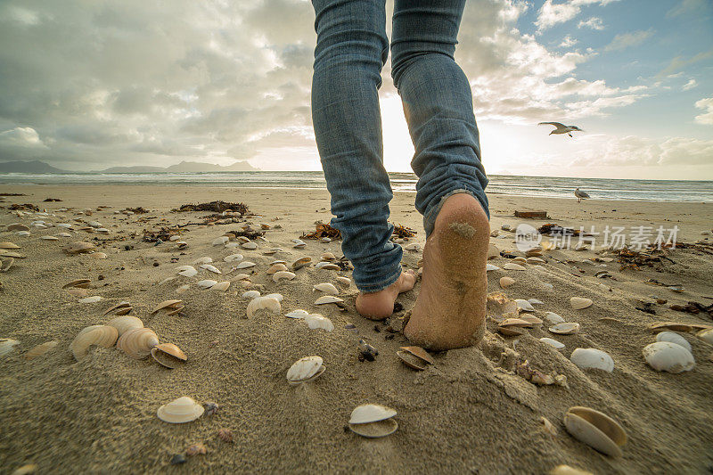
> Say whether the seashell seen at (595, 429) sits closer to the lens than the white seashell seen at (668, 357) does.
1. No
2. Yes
2
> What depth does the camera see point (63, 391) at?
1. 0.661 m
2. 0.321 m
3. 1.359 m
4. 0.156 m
2
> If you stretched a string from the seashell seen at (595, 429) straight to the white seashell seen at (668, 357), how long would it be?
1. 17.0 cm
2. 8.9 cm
1
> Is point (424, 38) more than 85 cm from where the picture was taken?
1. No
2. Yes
1
